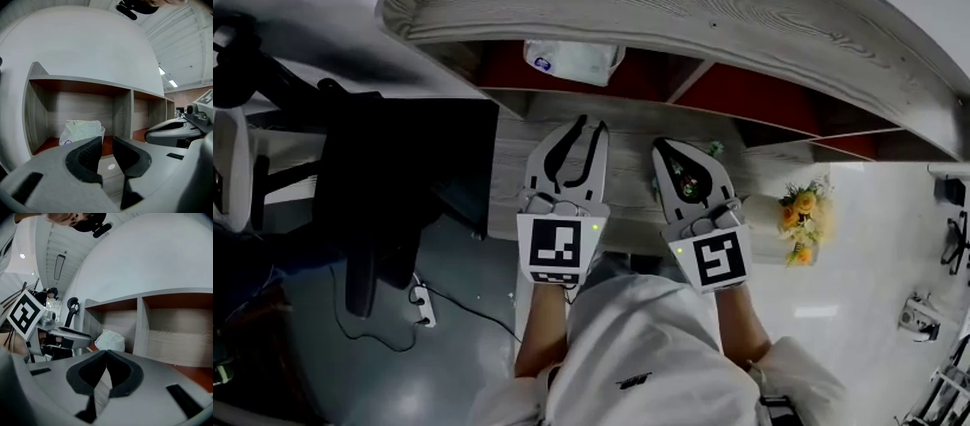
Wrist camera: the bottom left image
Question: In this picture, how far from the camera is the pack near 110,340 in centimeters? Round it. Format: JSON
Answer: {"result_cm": 23}

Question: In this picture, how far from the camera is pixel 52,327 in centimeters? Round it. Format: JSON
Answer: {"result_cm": 11}

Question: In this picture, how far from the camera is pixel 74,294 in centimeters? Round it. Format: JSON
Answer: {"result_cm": 119}

